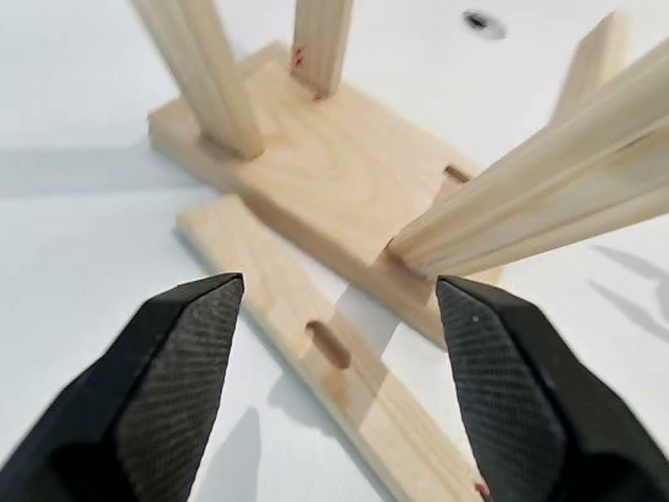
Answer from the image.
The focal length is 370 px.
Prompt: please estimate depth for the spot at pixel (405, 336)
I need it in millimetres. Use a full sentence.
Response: The spot at pixel (405, 336) sits 223 millimeters from the camera.

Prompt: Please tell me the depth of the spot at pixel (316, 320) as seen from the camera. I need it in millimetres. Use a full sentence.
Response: The image puts the spot at pixel (316, 320) at a depth of 194 millimeters.

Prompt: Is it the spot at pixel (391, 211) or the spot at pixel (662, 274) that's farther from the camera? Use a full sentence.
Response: Of the spot at pixel (391, 211) and the spot at pixel (662, 274), the one sitting further away is the spot at pixel (662, 274).

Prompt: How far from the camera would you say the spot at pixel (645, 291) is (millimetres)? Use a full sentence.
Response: The image puts the spot at pixel (645, 291) at a depth of 294 millimeters.

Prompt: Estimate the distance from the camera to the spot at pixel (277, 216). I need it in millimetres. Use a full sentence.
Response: The spot at pixel (277, 216) lies at roughly 228 millimeters from the camera.

